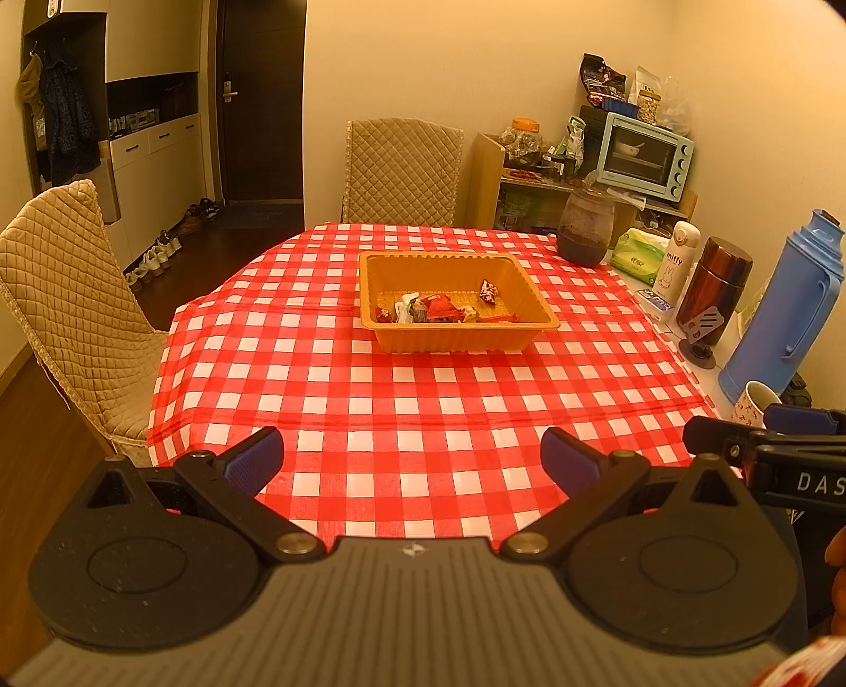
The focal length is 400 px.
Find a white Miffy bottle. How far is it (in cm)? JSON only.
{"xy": [677, 261], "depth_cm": 68.4}
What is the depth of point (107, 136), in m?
1.54
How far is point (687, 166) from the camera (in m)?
1.25
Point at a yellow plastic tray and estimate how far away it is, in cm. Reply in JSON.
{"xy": [389, 275], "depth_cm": 66.4}
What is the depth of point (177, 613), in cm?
3.7
